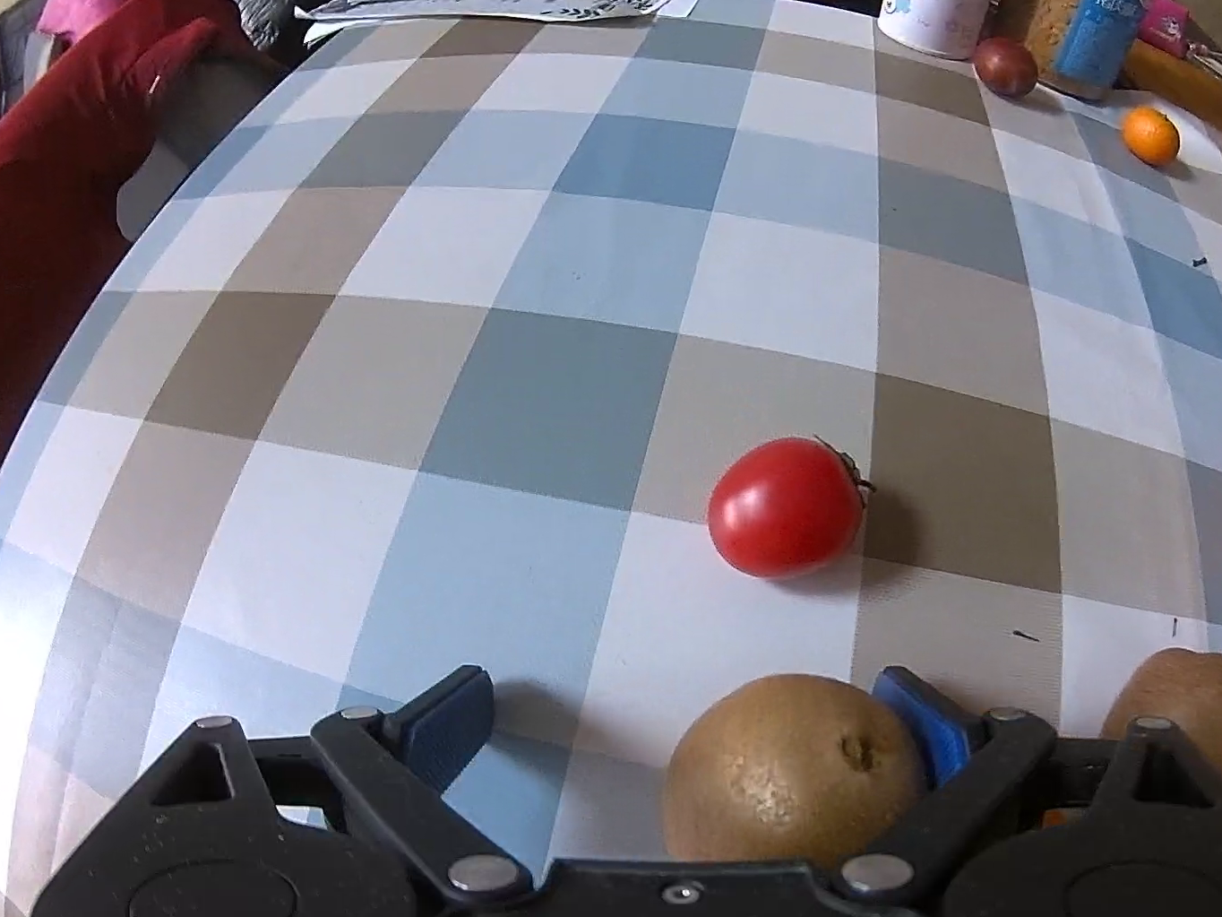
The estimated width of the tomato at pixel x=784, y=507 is 40mm.
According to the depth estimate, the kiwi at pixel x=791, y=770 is 109mm from the camera.
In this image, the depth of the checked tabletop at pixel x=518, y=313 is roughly 210mm.
